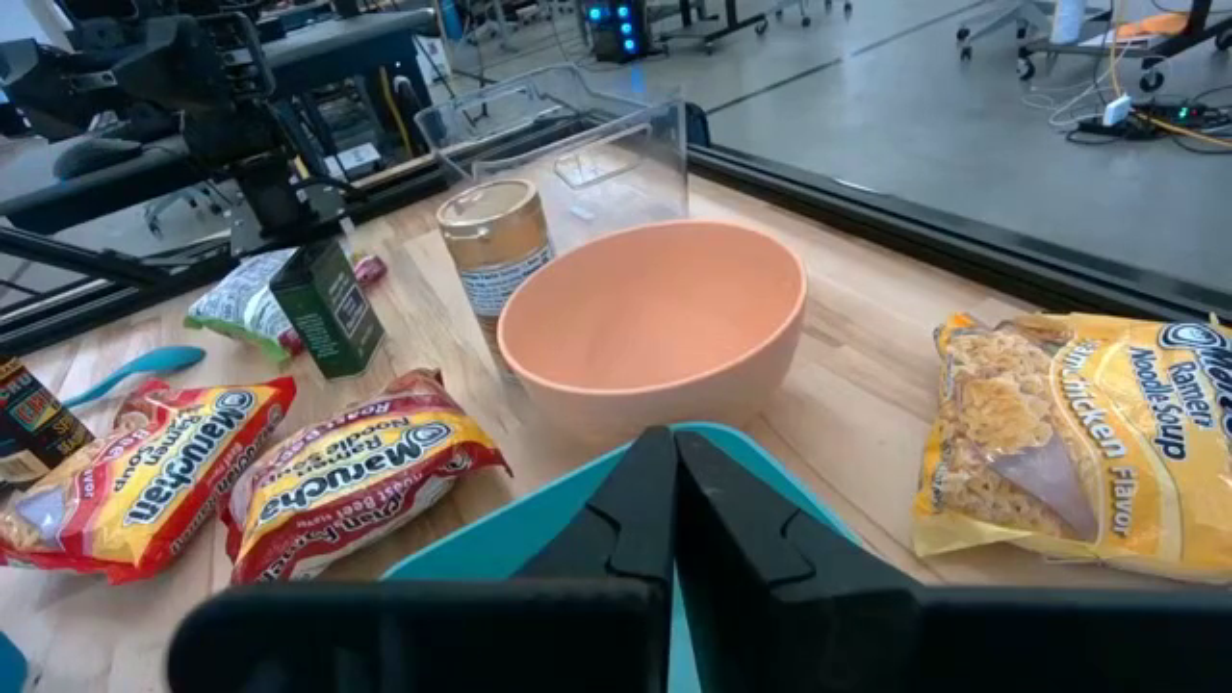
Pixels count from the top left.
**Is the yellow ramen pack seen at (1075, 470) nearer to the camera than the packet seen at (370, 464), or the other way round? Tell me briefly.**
Closer: the yellow ramen pack

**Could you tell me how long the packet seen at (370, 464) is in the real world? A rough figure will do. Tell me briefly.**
It's 126 mm long.

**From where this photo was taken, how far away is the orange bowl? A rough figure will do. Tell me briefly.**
It's roughly 369 mm from the lens.

